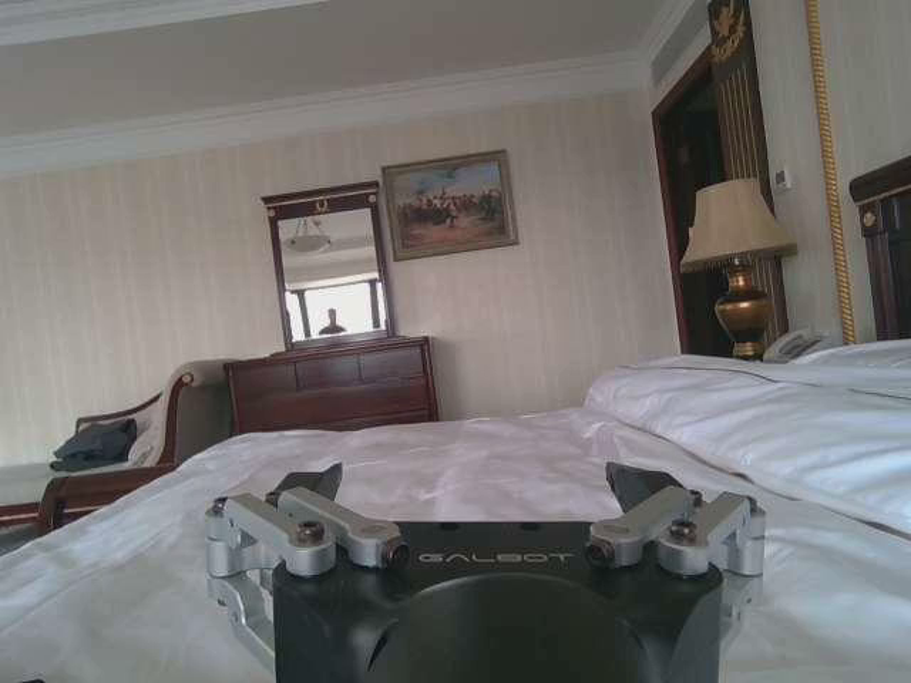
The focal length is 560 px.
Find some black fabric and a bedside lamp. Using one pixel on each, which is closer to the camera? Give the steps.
Black fabric: pixel (100, 444), depth ≈ 304.1 cm
Bedside lamp: pixel (735, 231), depth ≈ 214.6 cm
Depths: 214.6 < 304.1
Closer to the camera: bedside lamp
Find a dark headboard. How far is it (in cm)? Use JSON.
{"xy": [880, 192], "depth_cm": 167.6}
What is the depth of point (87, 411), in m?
3.61
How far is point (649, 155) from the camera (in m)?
3.53
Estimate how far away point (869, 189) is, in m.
1.71
